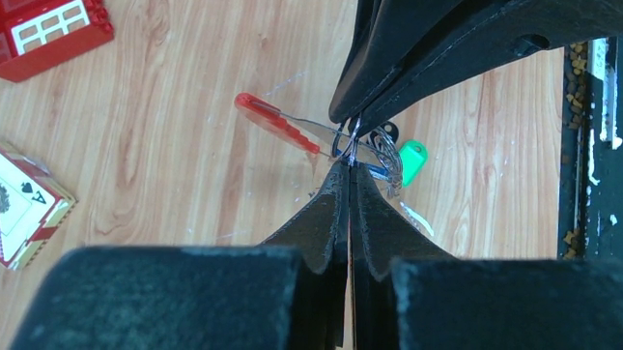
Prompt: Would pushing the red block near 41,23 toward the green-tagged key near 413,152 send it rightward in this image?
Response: yes

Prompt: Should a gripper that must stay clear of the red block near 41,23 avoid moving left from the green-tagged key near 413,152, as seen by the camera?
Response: yes

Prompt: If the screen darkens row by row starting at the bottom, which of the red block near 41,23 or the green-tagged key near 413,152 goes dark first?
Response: the green-tagged key

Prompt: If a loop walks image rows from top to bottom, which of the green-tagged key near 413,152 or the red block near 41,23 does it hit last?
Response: the green-tagged key

